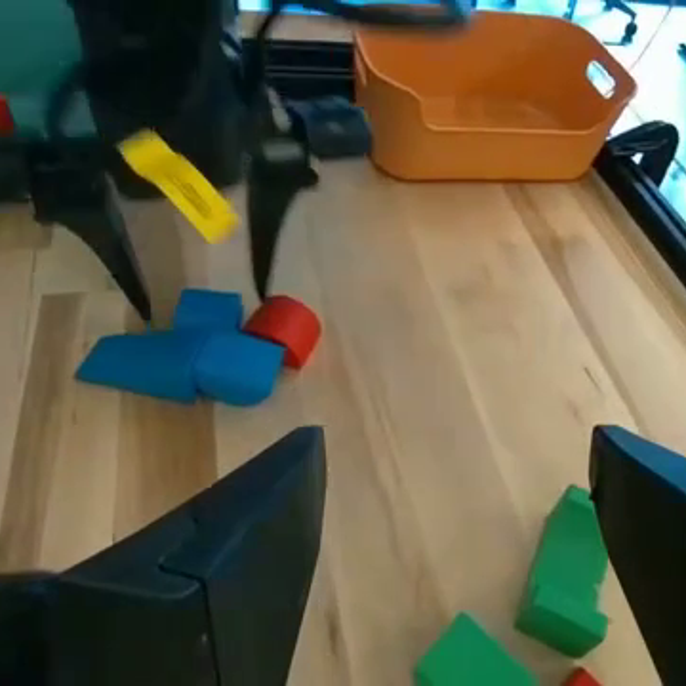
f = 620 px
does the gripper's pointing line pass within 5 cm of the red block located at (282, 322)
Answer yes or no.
No.
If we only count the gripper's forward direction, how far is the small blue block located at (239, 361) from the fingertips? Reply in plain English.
18.4 cm forward.
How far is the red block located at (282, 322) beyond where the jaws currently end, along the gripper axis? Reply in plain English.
The red block located at (282, 322) is 21.0 cm ahead.
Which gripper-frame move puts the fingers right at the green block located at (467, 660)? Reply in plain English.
Move 1.2 cm right, 13.1 cm down and 7.6 cm forward.
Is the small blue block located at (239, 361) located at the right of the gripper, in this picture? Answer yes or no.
No.
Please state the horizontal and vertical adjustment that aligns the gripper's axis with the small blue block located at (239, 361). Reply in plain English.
To center the small blue block located at (239, 361) on the tool axis, the gripper moves 9.2 cm left and 5.7 cm down.
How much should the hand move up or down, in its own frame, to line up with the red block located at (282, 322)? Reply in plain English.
In the gripper frame, the vertical correction needed to align with the red block located at (282, 322) is 4.6 cm down.
